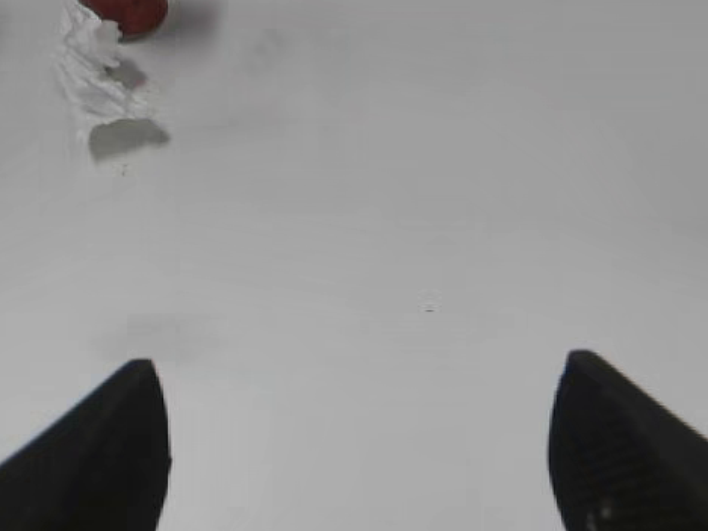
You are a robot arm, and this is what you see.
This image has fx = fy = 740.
farther of the spot at x=341, y=263 and the spot at x=338, y=53: The spot at x=338, y=53.
farther of the spot at x=55, y=303 and the spot at x=50, y=32: The spot at x=50, y=32.
farther of the spot at x=683, y=407 and the spot at x=18, y=501: The spot at x=683, y=407.
camera range to the spot at x=513, y=357: 37.0 centimetres.
